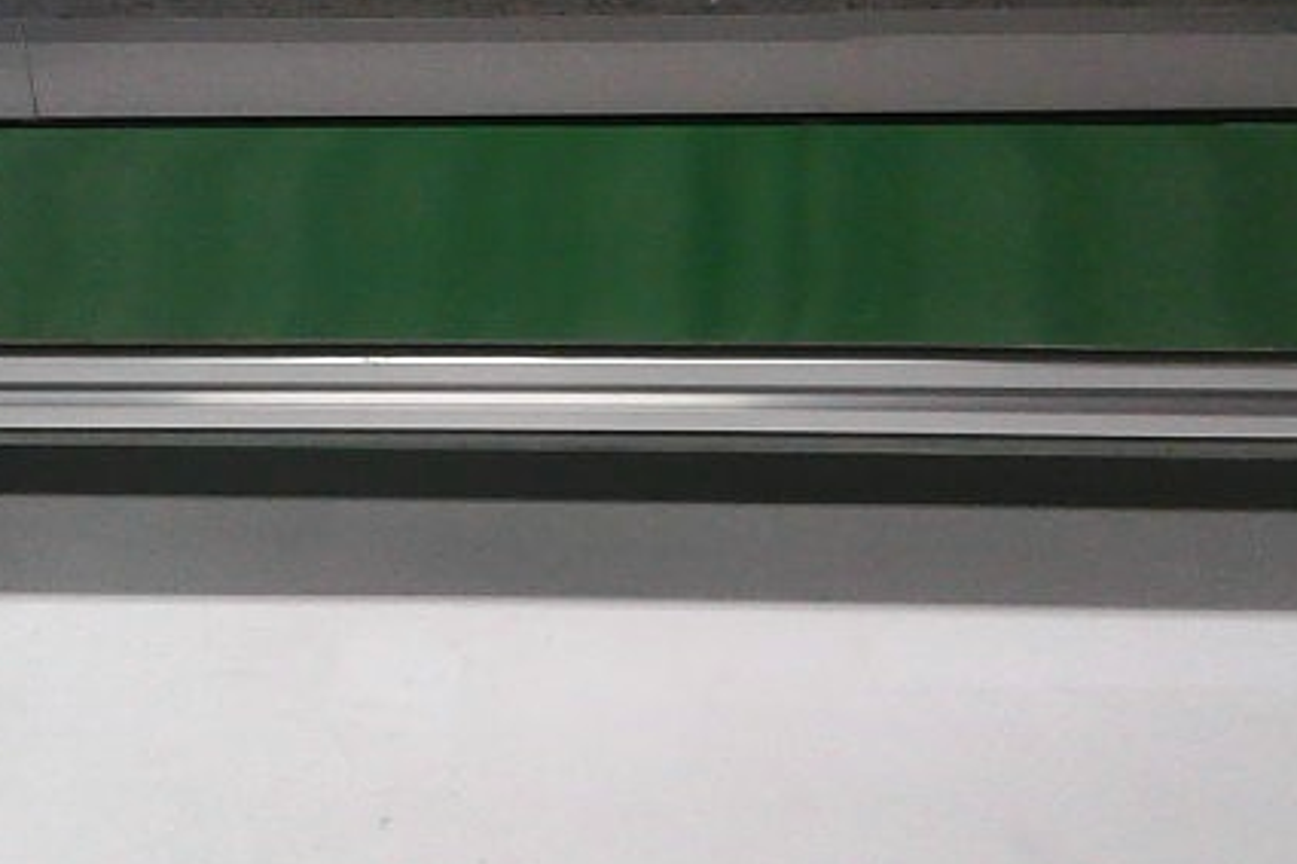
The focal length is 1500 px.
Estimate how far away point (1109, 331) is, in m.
0.36
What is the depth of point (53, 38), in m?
0.69
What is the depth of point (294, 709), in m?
0.34
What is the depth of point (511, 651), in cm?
36.1
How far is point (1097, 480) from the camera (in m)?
0.42
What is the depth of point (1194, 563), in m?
0.38
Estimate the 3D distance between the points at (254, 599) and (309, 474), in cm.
5.6
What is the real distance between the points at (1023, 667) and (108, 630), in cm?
22.2
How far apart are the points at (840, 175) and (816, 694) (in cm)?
16.7
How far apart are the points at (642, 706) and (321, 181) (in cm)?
19.2
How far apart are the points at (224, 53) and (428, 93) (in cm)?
9.5
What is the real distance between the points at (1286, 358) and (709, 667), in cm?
15.3
